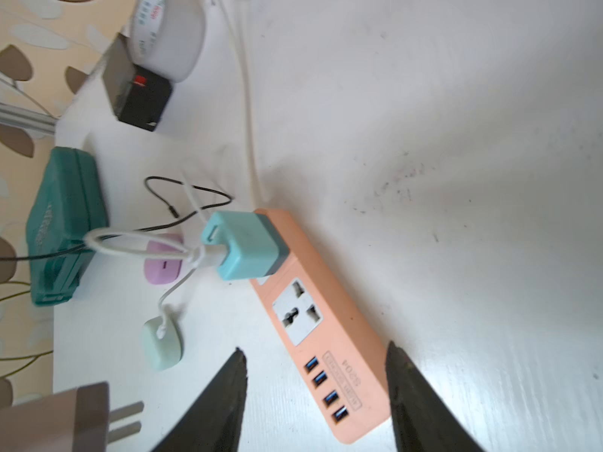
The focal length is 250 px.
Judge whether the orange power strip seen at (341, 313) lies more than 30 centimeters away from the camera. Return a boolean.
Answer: false
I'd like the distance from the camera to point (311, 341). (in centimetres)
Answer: 17.1
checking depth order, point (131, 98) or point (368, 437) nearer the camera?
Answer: point (368, 437)
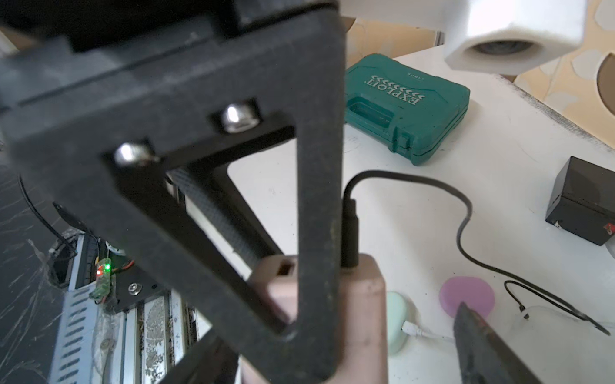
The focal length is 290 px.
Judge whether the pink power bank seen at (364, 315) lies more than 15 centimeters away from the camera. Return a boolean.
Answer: false
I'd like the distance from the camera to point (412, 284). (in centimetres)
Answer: 36.1
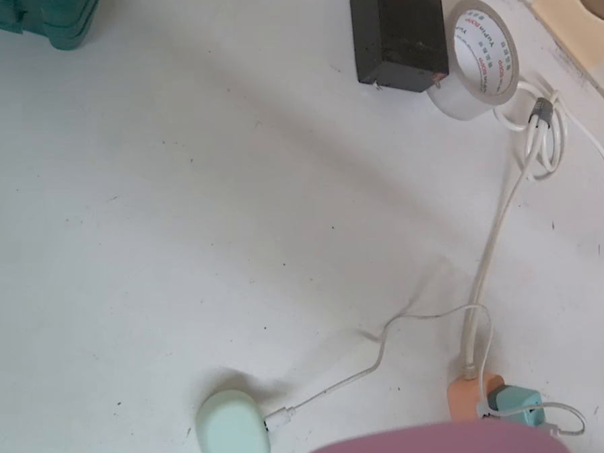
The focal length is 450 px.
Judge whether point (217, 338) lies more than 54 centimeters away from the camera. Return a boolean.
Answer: false
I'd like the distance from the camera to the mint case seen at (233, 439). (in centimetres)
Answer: 31.0
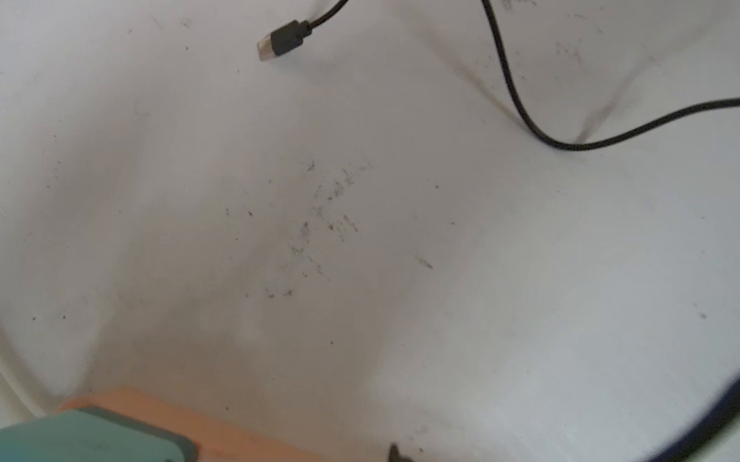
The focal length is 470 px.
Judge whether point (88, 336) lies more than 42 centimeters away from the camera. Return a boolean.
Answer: false
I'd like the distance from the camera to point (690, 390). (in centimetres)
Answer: 18.0
